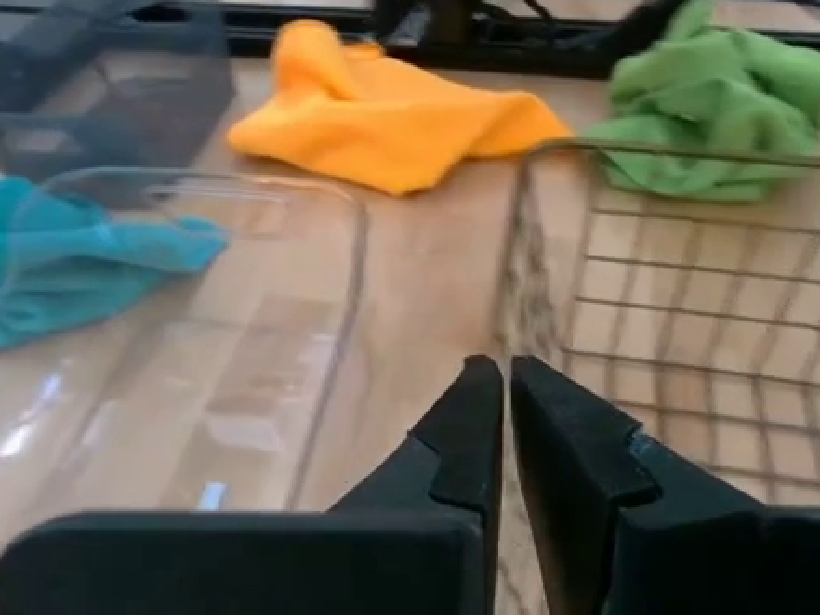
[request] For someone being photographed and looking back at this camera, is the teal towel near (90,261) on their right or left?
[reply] Right.
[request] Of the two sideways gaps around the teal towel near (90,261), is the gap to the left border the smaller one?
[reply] Yes.
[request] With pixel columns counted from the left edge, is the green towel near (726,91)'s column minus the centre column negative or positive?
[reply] Positive.
